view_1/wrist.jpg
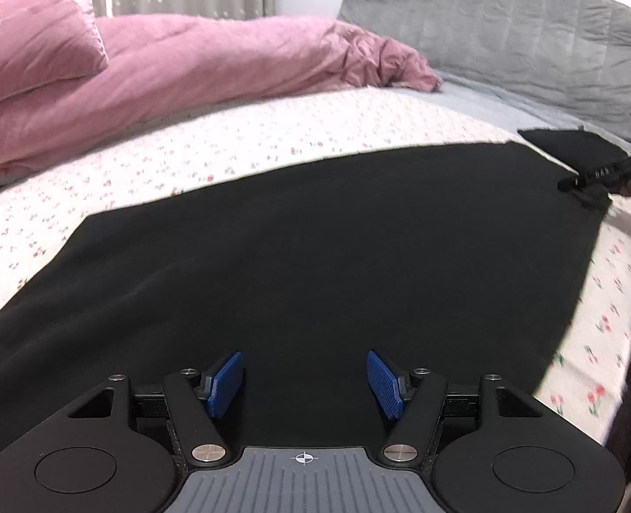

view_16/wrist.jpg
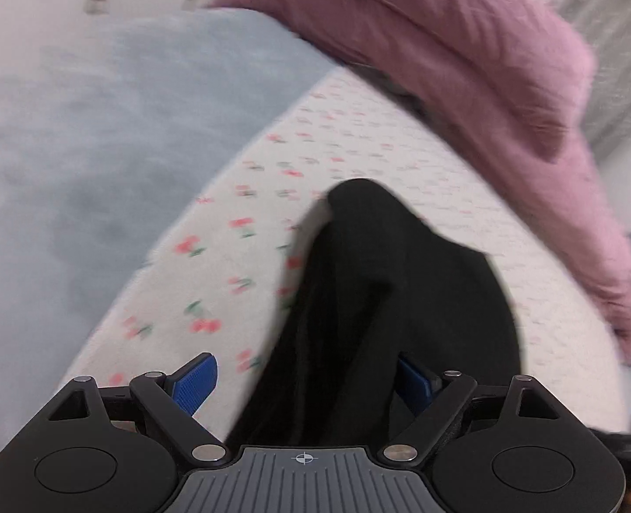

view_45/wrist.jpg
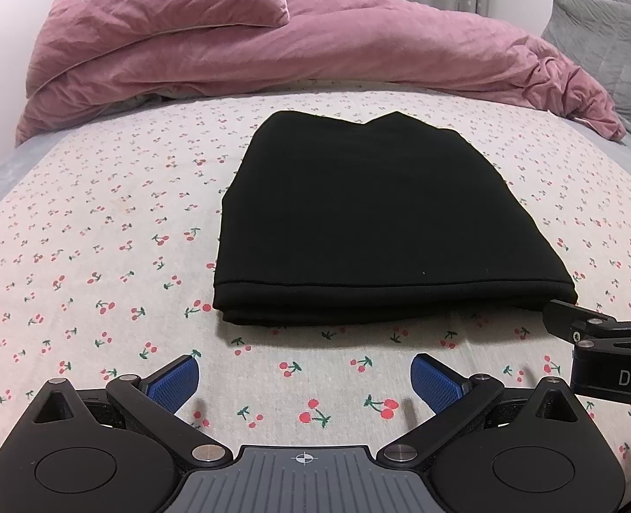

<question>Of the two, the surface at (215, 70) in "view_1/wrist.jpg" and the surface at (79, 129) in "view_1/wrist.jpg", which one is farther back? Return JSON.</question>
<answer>{"estimate": "surface at (215, 70) in \"view_1/wrist.jpg\""}</answer>
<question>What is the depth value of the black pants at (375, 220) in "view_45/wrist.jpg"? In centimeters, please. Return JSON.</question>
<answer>{"estimate_cm": 21.5}</answer>
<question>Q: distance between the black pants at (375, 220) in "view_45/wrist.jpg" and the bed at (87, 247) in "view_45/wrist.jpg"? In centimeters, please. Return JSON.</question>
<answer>{"estimate_cm": 25.1}</answer>
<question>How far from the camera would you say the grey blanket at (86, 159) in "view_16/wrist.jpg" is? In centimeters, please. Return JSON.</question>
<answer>{"estimate_cm": 14.9}</answer>
